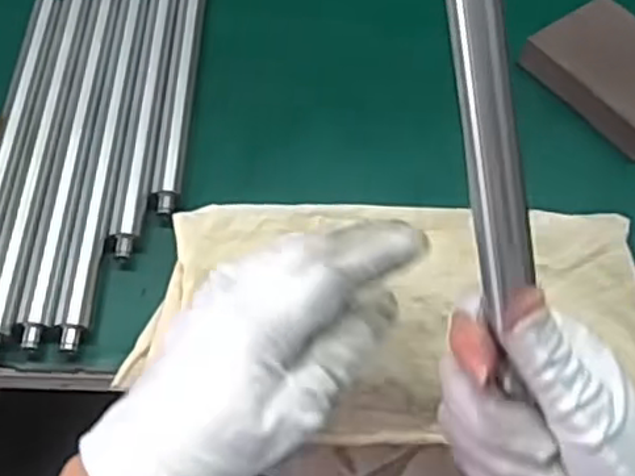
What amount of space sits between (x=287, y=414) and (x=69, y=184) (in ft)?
0.68

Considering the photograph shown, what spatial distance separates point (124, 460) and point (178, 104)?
234 mm

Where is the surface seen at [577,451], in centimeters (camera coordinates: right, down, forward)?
(9.2, 7.4, 30.6)

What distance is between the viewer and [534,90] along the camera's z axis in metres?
0.53

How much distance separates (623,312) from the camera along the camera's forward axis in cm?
42.8

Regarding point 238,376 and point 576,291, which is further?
point 576,291

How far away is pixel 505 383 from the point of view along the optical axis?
1.064 ft

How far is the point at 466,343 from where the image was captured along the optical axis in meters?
0.32

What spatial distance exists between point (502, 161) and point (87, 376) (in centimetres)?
24.2

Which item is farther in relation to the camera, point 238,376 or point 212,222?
point 212,222

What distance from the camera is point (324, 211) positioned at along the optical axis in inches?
17.69

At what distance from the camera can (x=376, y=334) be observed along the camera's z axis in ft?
1.09

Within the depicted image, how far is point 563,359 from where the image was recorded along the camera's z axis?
11.63 inches

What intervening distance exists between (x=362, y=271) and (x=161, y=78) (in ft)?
0.73

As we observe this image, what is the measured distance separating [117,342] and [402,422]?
0.15m

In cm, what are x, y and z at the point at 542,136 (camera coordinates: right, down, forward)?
(14.8, -6.9, 54.1)

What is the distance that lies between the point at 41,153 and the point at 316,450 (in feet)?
0.74

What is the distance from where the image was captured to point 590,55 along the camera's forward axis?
493mm

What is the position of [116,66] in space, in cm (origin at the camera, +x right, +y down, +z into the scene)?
(-12.8, -10.9, 49.2)

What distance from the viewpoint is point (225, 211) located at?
17.19 inches
